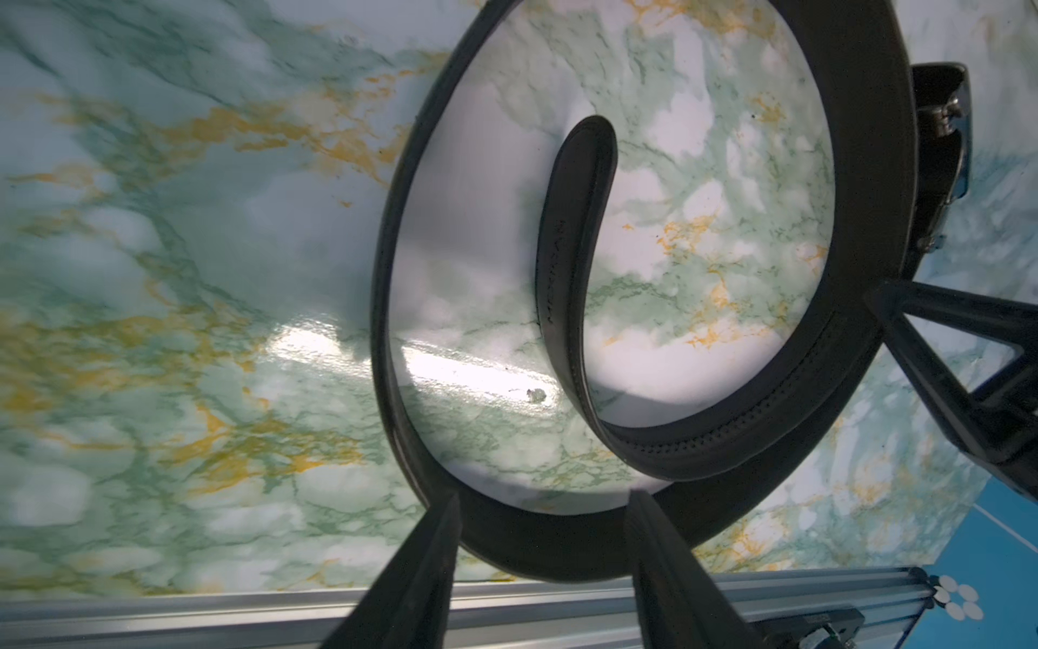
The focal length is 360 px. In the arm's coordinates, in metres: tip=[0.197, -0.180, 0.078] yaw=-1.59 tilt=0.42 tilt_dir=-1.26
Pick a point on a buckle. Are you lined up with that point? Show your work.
Buckle: pixel (944, 145)
Where the gripper would land: (471, 383)
Error right in the image: about 0.215 m
Error up in the image: about 0.089 m
Image right, in the arm's axes = (cos(yaw), sin(yaw)) = (cos(-1.59), sin(-1.59)) = (-0.019, -1.000)
Image up, in the arm's axes = (-sin(yaw), cos(yaw)) = (1.000, -0.019)
Move = error right * image right + error up * image up = 0.215 * (-0.019, -1.000) + 0.089 * (1.000, -0.019) = (0.085, -0.217) m
Goal = tip + move = (0.197, -0.180) + (0.085, -0.217) = (0.282, -0.397) m
Length of the move = sqrt(0.085^2 + (-0.217)^2) = 0.233 m
Lined up (within 0.02 m)? 0.233 >= 0.02, so no
